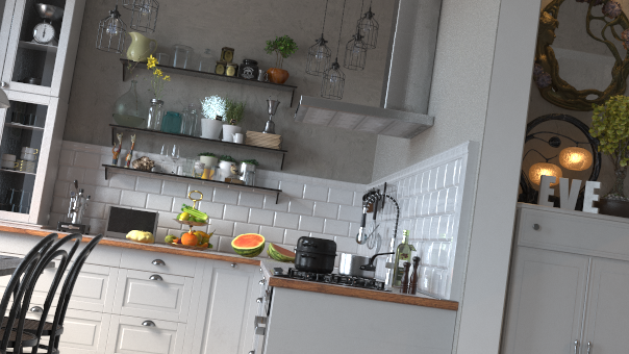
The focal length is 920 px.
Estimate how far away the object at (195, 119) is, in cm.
700.0
